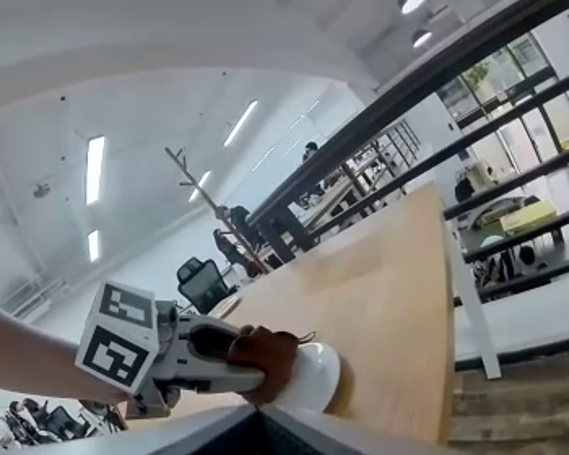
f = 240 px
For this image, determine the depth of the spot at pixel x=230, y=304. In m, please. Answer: Looking through the camera, the spot at pixel x=230, y=304 is about 0.958 metres away.
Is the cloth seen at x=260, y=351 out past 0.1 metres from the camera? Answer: yep
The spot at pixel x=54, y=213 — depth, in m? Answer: The spot at pixel x=54, y=213 has a depth from the camera of 2.926 metres.
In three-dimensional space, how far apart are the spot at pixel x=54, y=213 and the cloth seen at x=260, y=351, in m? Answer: A straight line from the spot at pixel x=54, y=213 to the cloth seen at x=260, y=351 would be 4.416 metres long.
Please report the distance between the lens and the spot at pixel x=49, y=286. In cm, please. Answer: From where the picture was taken, the spot at pixel x=49, y=286 is about 336.1 centimetres away.
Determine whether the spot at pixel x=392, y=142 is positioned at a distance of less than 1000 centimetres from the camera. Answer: yep
